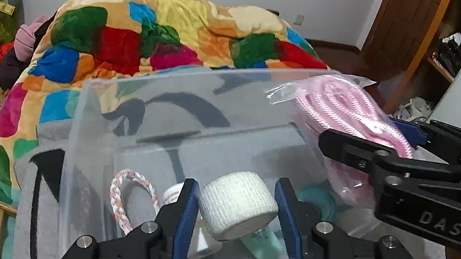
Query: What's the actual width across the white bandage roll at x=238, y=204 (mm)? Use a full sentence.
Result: The width of the white bandage roll at x=238, y=204 is 35mm.
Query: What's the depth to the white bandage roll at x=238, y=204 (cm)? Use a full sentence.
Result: Along the camera's viewing axis, the white bandage roll at x=238, y=204 is 9.9cm out.
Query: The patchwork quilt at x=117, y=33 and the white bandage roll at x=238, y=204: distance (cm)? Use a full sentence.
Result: The distance of the patchwork quilt at x=117, y=33 from the white bandage roll at x=238, y=204 is about 56.4cm.
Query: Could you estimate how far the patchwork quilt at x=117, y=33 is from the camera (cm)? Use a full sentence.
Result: Looking through the camera, the patchwork quilt at x=117, y=33 is about 48.1cm away.
